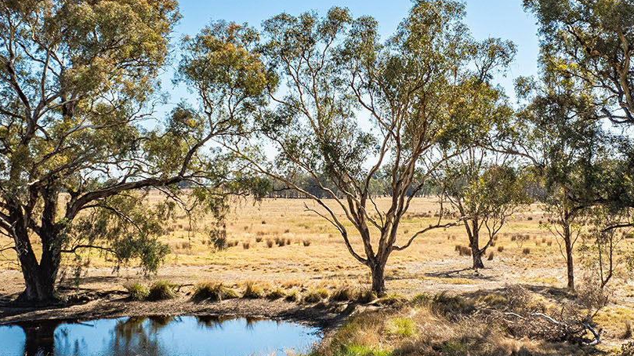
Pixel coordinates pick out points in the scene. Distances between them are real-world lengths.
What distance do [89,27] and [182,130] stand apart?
5.51m

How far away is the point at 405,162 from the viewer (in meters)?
26.3

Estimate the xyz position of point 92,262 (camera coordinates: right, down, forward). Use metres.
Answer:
(-15.94, 5.95, 40.29)

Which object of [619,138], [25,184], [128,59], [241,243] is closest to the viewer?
[619,138]

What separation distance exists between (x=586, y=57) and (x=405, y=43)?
295 inches

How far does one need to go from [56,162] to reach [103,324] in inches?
271

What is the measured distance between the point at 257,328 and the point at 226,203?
624 centimetres

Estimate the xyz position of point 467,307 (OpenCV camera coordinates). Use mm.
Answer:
(5907, 5062, 21946)

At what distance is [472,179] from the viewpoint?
82.9ft

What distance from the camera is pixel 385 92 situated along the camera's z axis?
2406cm

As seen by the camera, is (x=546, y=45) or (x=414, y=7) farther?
(x=414, y=7)

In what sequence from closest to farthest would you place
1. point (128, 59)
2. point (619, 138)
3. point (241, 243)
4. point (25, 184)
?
point (619, 138) → point (25, 184) → point (128, 59) → point (241, 243)

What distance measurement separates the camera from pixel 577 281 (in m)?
30.0

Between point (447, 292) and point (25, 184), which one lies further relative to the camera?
point (447, 292)

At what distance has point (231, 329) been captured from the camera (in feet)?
75.6

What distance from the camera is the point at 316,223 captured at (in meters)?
76.1

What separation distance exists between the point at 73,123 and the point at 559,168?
1881 cm

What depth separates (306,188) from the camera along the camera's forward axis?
2727cm

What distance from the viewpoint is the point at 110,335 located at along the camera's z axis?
21.6 meters

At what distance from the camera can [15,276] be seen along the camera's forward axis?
32.6 m

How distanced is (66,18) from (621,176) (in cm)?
2153

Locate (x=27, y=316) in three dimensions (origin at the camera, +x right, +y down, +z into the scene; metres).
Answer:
(-12.10, 5.76, 23.82)
